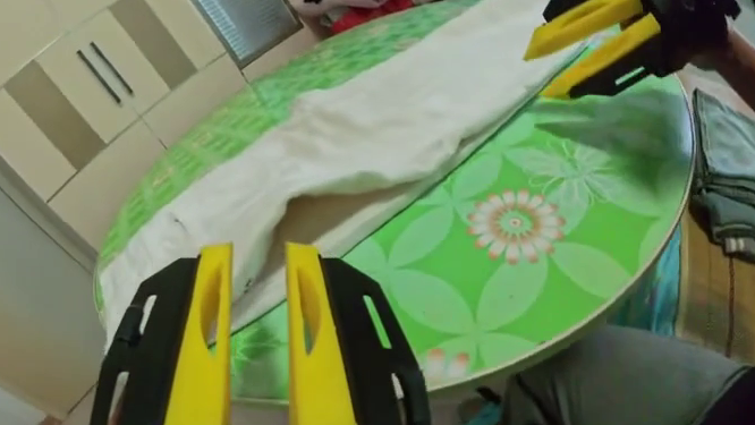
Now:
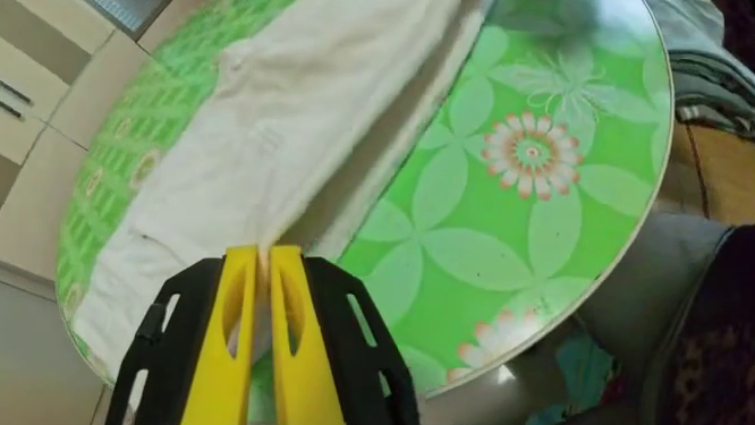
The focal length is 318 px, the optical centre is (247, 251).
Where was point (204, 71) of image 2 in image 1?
[283, 109]
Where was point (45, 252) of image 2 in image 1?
[100, 225]
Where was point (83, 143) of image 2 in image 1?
[166, 142]
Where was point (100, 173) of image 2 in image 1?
[170, 171]
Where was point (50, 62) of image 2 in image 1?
[159, 64]
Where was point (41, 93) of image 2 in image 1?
[143, 88]
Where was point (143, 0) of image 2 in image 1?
[256, 33]
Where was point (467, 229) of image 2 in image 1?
[430, 274]
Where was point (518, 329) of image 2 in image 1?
[445, 367]
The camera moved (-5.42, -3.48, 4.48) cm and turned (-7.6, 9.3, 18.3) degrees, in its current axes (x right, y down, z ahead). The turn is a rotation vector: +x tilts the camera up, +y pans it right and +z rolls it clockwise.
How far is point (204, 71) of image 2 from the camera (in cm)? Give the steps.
In image 1: (283, 109)
Lens distortion: too large to triangulate
Estimated depth ≈ 56.5 cm
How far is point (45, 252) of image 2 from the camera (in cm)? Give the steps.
In image 1: (100, 225)
Lens distortion: too large to triangulate
Estimated depth ≈ 99.3 cm
